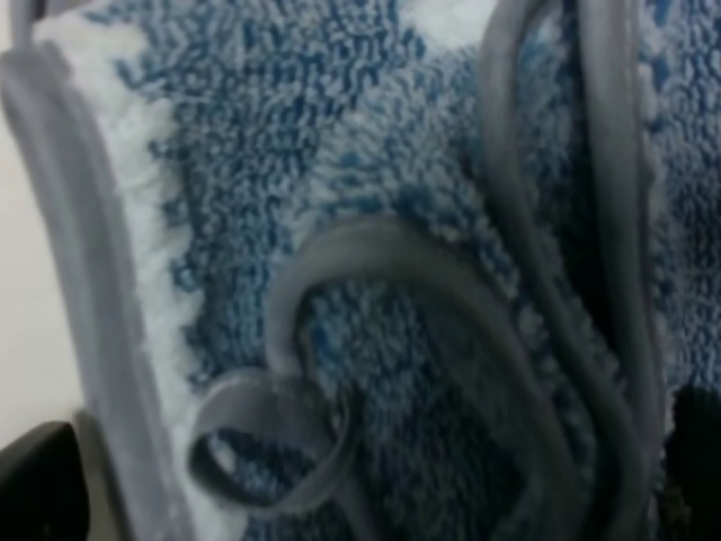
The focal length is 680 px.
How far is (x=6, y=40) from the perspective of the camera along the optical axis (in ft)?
0.34

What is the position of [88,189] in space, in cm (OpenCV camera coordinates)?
(-3.7, -1.1, 9.1)

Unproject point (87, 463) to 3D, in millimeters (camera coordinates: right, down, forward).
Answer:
(-46, 31, 113)

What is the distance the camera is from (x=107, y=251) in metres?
0.09

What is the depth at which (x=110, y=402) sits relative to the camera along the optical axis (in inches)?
3.88

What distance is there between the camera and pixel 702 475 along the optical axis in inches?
4.32

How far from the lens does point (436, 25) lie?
0.322 feet

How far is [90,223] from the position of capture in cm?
9.2

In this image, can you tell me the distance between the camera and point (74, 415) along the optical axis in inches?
4.46

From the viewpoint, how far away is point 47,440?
105 millimetres

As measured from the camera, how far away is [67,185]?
0.09 m
